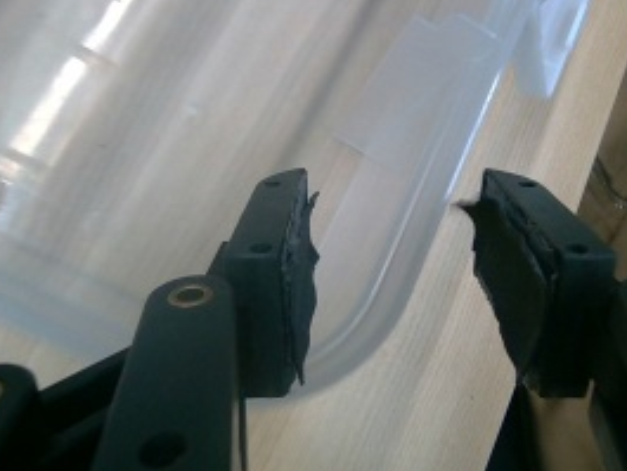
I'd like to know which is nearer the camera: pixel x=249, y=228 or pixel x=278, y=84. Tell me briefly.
pixel x=249, y=228
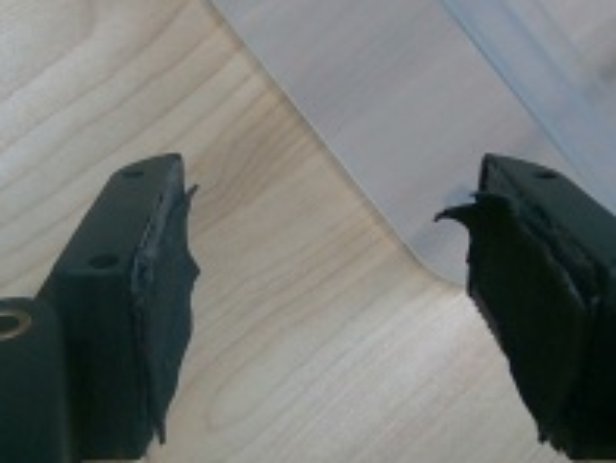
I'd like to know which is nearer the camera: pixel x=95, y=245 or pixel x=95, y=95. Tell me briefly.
pixel x=95, y=245
